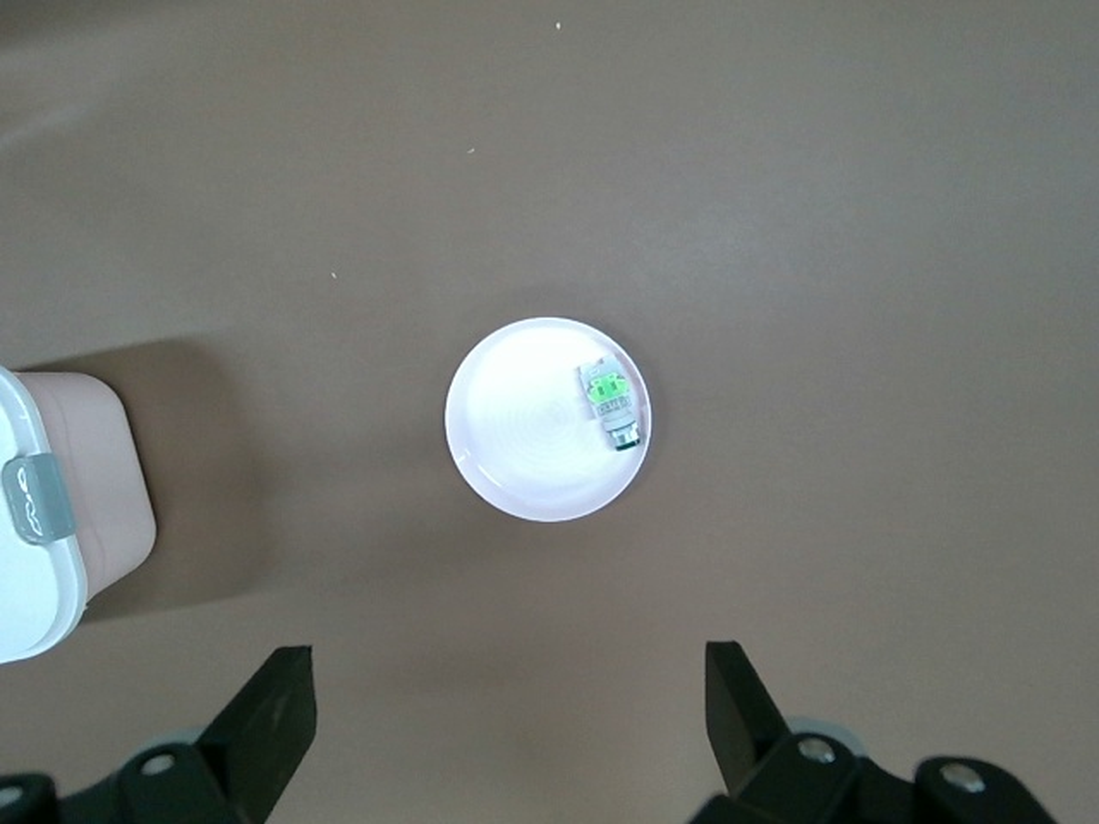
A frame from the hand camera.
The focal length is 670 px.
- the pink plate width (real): 0.185 m
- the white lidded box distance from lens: 0.489 m
